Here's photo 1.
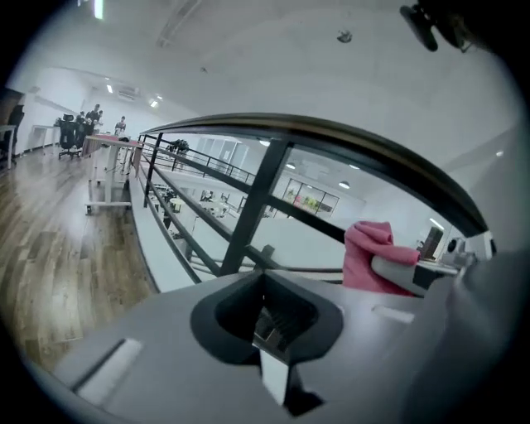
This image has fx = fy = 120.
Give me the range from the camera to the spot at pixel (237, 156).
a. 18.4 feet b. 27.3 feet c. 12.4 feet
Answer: a
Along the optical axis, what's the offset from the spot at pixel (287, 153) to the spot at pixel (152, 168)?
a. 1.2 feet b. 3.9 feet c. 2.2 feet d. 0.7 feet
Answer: c
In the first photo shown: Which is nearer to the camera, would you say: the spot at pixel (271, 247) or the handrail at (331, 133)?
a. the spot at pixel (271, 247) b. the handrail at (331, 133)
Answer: b
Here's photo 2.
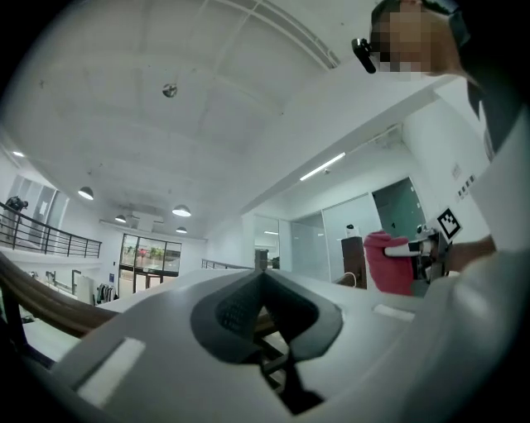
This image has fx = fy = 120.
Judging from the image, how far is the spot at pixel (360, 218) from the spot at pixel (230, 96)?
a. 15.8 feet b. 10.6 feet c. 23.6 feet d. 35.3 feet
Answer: b
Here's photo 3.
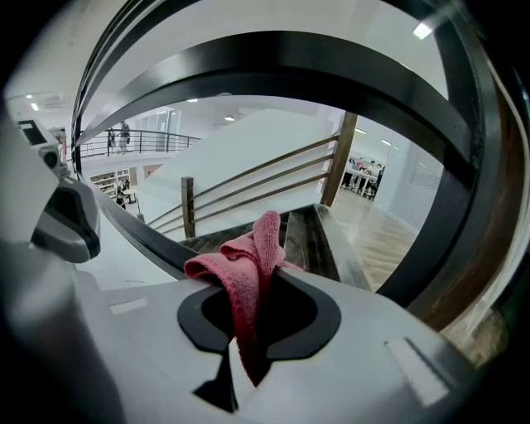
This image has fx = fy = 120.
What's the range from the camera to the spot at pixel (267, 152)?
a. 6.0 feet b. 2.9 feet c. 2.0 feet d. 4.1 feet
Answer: d
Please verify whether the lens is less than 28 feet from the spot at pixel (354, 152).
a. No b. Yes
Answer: b
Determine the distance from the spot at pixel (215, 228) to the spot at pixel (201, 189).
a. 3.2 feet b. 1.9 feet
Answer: b
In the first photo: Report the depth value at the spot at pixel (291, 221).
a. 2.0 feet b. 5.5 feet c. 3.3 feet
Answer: b
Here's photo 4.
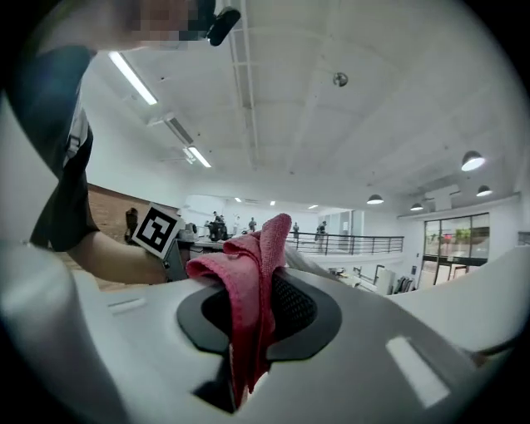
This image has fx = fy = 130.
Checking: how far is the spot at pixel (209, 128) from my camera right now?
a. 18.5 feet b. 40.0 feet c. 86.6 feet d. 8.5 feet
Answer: d
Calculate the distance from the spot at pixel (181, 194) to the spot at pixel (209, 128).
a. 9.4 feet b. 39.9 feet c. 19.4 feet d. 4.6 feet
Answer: a
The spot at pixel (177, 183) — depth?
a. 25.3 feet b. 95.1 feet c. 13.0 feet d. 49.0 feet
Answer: c
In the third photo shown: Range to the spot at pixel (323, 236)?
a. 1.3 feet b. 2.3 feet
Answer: b
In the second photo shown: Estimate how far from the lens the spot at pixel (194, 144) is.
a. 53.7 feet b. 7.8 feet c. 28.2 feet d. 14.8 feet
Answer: b
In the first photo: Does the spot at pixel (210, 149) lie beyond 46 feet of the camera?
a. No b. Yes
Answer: a
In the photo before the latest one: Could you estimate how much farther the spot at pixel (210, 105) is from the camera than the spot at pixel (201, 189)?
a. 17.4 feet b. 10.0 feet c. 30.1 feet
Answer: b
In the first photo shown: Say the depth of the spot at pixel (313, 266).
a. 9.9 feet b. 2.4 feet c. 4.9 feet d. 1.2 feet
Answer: c
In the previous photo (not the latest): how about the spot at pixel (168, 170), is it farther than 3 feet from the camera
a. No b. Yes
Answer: b
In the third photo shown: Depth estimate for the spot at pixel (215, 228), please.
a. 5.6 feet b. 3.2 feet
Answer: a
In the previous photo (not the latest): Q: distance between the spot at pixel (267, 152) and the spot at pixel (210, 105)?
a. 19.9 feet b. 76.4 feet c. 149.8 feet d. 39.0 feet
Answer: a
